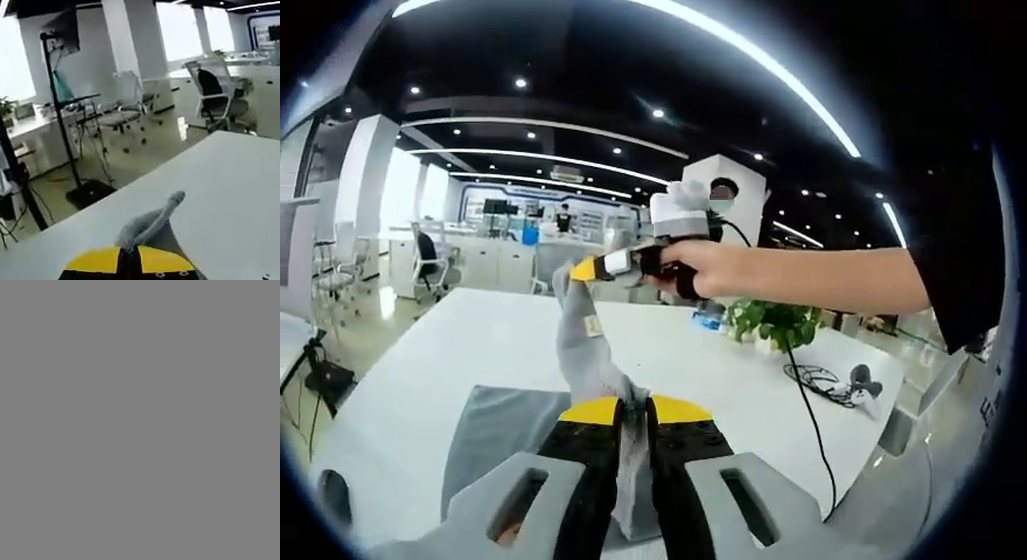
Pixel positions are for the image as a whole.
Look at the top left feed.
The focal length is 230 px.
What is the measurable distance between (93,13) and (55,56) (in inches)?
136.68

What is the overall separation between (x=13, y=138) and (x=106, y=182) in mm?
966

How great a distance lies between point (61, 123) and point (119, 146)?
1.48 metres

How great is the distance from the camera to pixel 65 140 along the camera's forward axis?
1.78 meters

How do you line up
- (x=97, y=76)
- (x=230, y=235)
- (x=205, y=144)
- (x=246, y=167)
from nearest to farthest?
(x=230, y=235) → (x=246, y=167) → (x=205, y=144) → (x=97, y=76)

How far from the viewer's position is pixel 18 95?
3.88 meters

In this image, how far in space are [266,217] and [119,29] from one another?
420.9cm

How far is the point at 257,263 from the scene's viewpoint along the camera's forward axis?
1.128ft

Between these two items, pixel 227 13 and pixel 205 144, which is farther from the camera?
pixel 227 13

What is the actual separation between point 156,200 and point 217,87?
2.02 metres

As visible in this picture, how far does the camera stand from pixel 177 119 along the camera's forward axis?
12.504ft

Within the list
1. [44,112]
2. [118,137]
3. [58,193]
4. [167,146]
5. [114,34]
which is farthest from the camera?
[114,34]

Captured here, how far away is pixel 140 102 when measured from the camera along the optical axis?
3.14 m

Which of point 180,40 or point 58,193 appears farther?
point 180,40

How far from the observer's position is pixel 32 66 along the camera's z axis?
3986mm

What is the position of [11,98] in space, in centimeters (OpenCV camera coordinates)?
(-236.4, -78.2, 381.0)

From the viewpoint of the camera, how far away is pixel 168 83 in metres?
4.03

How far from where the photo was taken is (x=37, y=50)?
13.128ft

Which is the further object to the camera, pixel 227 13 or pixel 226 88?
pixel 227 13

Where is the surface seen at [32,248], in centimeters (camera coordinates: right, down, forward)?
(-25.9, 26.7, 48.2)

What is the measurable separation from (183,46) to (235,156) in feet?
17.06

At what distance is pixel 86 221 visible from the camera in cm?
56.4

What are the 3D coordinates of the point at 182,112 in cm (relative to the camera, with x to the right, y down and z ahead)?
(72.7, -46.1, 392.7)
